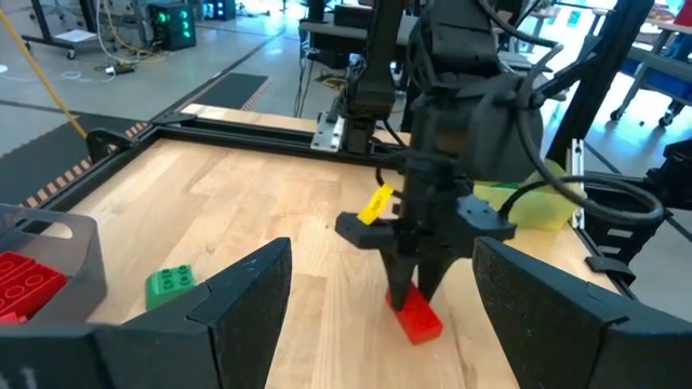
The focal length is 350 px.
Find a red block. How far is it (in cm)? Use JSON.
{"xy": [422, 324], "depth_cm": 34.9}
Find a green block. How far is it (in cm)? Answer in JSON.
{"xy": [171, 281], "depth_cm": 35.2}
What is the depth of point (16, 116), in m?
2.479
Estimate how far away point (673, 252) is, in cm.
194.8
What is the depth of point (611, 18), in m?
0.505
